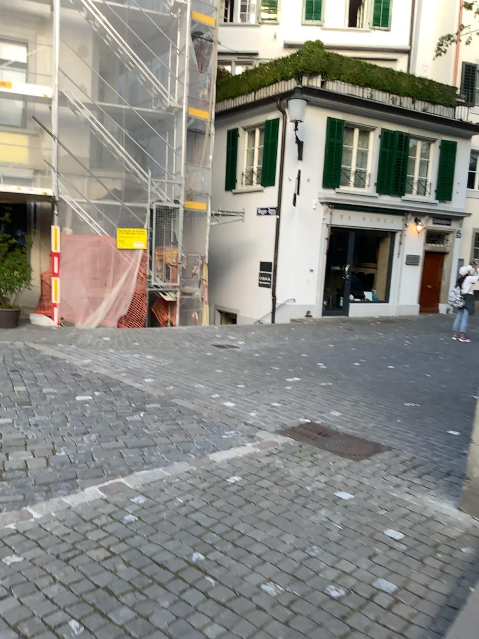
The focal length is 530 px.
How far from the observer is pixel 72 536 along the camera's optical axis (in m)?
2.90

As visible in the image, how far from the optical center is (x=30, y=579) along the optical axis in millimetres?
2484

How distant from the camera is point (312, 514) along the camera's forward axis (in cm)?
332

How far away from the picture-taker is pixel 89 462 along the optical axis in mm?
3967

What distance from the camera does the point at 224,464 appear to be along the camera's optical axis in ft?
13.4

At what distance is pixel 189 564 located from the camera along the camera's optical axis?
2.70 metres

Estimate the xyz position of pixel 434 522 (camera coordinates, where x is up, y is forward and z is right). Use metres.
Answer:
(-1.28, 3.28, 1.20)

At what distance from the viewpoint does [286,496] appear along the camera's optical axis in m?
3.56

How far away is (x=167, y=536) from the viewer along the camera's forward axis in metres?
2.96

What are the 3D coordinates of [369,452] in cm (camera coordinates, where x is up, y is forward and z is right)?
(-116, 443, 108)

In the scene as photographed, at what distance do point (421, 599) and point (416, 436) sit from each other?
2429 millimetres

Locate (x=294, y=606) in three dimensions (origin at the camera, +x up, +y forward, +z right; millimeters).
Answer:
(-1306, 2371, 248)

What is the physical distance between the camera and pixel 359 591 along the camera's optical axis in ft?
8.23

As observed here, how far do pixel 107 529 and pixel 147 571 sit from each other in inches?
19.6
